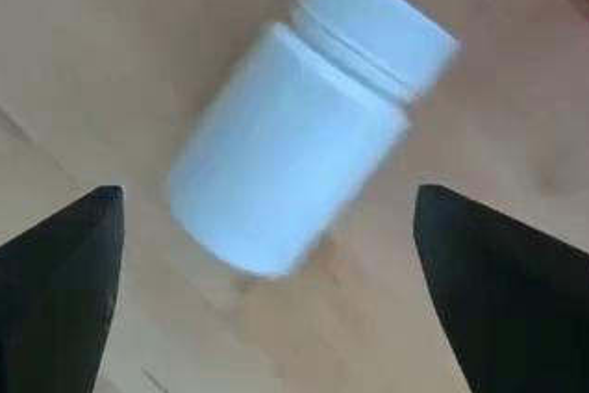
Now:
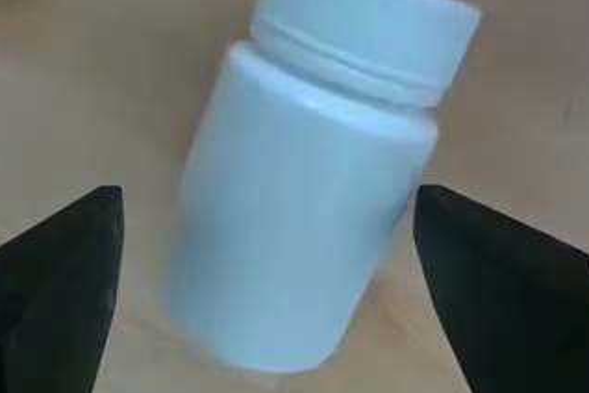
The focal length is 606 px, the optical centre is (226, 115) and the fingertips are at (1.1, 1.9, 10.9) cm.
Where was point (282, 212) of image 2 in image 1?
[287, 155]
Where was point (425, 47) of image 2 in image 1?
[415, 58]
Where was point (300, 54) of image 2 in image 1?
[330, 42]
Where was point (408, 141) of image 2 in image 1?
[388, 125]
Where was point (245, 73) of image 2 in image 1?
[284, 45]
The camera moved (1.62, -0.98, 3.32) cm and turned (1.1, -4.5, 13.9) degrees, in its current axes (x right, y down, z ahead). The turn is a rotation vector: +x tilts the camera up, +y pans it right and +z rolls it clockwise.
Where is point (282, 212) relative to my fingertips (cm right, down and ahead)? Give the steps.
Match in image 1: (287, 155)
Lens distortion: small
Corrected for the turn = (287, 155) rotated by (-1.1, 4.5, -13.9) degrees = (345, 145)
Disparity in y = 145 − 212 = -67 px
Pixels from centre = 145 − 115 = 30 px
Depth = (focal length × move down − pixels from centre × move ahead) / disparity = (606 × (-0.98) − 30 × 3.32) / (-67) = (-593.88 − 99.6) / (-67) = -693.48 / (-67) = 10.4 cm
Right of the camera = (x − centre x) × depth / focal length = (282 − 226) × 10.4 / 606 = 1.0 cm
Down from the camera = (y − centre y) × depth / focal length = (212 − 115) × 10.4 / 606 = 1.7 cm
Offset = (right, down, depth) − fingertips = (1.0, 1.7, 10.4) − (1.1, 1.9, 10.9) = (-0.1, -0.2, -0.5) cm
Would the fingertips close on that exact spot? yes
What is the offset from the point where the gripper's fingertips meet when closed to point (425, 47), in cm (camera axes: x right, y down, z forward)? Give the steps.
Match in image 1: (415, 58)
Lens distortion: small
Corrected for the turn = (415, 58) rotated by (-1.1, 4.5, -13.9) degrees = (449, 18)
Disparity in y = 18 − 47 = -29 px
Pixels from centre = 18 − 115 = -97 px
Depth = (focal length × move down − pixels from centre × move ahead) / disparity = (606 × (-0.98) − (-97) × 3.32) / (-29) = (-593.88 − (-322.04)) / (-29) = -271.84 / (-29) = 9.4 cm
Right of the camera = (x − centre x) × depth / focal length = (425 − 226) × 9.4 / 606 = 3.1 cm
Down from the camera = (y − centre y) × depth / focal length = (47 − 115) × 9.4 / 606 = -1.1 cm
Offset = (right, down, depth) − fingertips = (3.1, -1.1, 9.4) − (1.1, 1.9, 10.9) = (2.0, -3.0, -1.5) cm
Would the fingertips close on that exact spot? no
